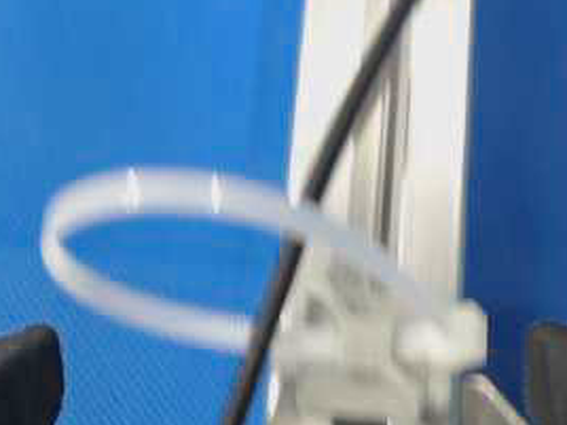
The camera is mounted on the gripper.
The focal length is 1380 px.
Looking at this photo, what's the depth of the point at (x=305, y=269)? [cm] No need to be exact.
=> approximately 22 centimetres
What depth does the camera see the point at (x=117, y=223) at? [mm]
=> approximately 257 millimetres
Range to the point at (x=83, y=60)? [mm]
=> approximately 275 millimetres
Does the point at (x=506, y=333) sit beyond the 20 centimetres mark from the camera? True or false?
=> true
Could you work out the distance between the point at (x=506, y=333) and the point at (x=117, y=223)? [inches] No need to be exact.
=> approximately 3 inches
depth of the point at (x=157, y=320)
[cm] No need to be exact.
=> approximately 20 centimetres
